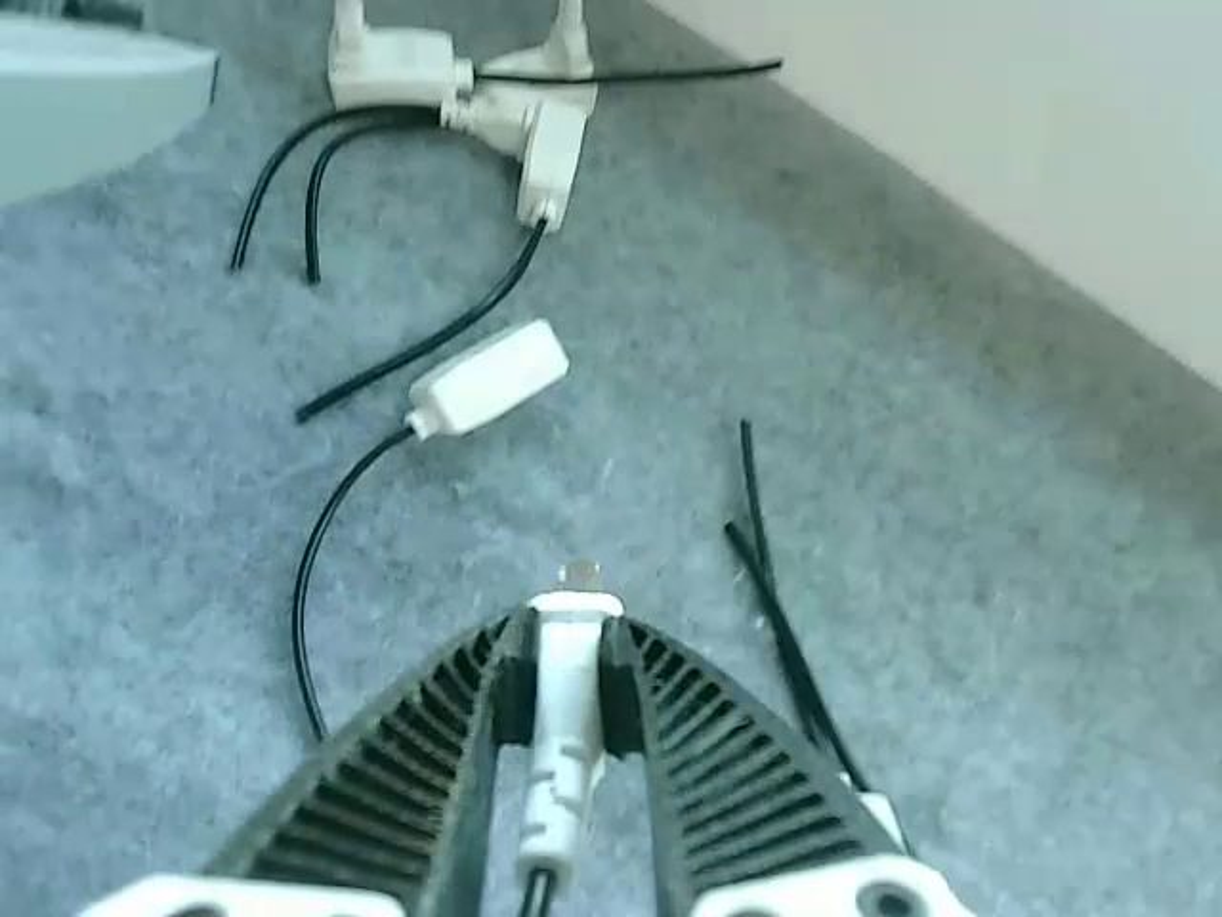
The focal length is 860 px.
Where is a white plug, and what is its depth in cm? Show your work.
Position in the image: (482, 383)
Edges: (409, 425), (558, 340)
Apparent size = sqrt((558 - 409)^2 + (425 - 340)^2) = 172 px
True size: about 5.7 cm
Depth = focal length * true size / apparent size = 860 * 5.7 / 172 = 28.5 cm
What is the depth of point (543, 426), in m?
0.31
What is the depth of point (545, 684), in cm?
12.1
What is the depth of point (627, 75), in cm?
41.4
